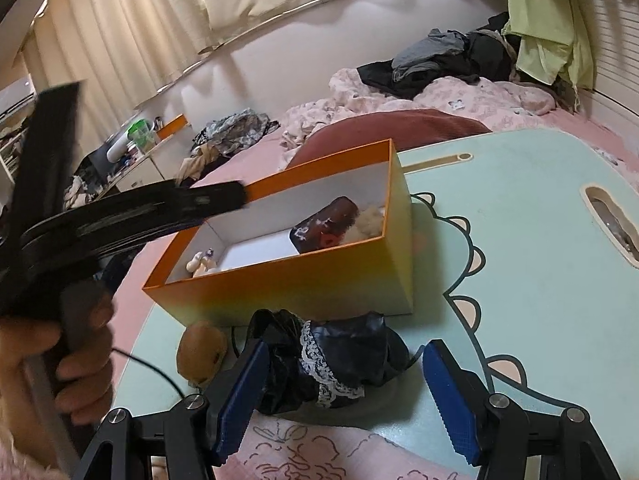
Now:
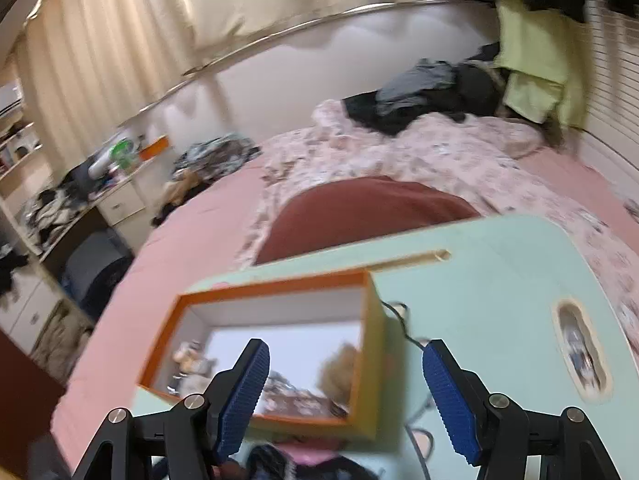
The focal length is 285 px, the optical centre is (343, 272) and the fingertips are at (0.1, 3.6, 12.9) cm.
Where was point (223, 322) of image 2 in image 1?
[241, 236]
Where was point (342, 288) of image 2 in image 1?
[365, 166]
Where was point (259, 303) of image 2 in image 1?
[278, 200]
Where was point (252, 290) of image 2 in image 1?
[270, 185]
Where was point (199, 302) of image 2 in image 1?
[215, 214]
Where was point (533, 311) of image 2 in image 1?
[561, 196]
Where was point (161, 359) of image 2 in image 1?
[174, 266]
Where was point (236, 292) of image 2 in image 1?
[254, 190]
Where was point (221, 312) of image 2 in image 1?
[239, 223]
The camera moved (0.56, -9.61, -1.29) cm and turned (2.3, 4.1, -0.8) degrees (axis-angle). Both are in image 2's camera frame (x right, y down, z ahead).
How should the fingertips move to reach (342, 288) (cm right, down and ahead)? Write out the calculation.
Match in image 1: (365, 166)
Lens distortion: small
Without the rotation = (365, 166) rotated by (-2.3, -4.1, 0.8) degrees = (346, 179)
Shift in y = 179 - 288 = -109 px
Pixels from centre = 179 - 272 = -93 px
Depth = (focal length * move down - pixels from centre * move ahead) / shift = (285 * (-9.61) - (-93) * (-1.29)) / (-109) = (-2738.85 - 119.97) / (-109) = -2858.82 / (-109) = 26.2 cm
Right of the camera = (x - centre x) * depth / focal length = (342 - 343) * 26.2 / 285 = -0.1 cm
Down from the camera = (y - centre y) * depth / focal length = (288 - 272) * 26.2 / 285 = 1.5 cm
From the fingertips = (right, down, depth) - fingertips = (-0.1, 1.5, 26.2) - (0.1, 3.6, 12.9) = (-0.2, -2.1, 13.3) cm
Between the fingers? no
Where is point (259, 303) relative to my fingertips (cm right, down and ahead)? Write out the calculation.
Match in image 1: (278, 200)
Lens distortion: small
Without the rotation = (278, 200) rotated by (-2.3, -4.1, 0.8) degrees = (258, 210)
Shift in y = 210 - 303 = -93 px
Pixels from centre = 210 - 272 = -62 px
Depth = (focal length * move down - pixels from centre * move ahead) / shift = (285 * (-9.61) - (-62) * (-1.29)) / (-93) = (-2738.85 - 79.98) / (-93) = -2818.83 / (-93) = 30.3 cm
Right of the camera: about -9.2 cm
Down from the camera: about 3.4 cm
From the fingertips = (right, down, depth) - fingertips = (-9.2, 3.4, 30.3) - (0.1, 3.6, 12.9) = (-9.3, -0.2, 17.4) cm
Between the fingers? no
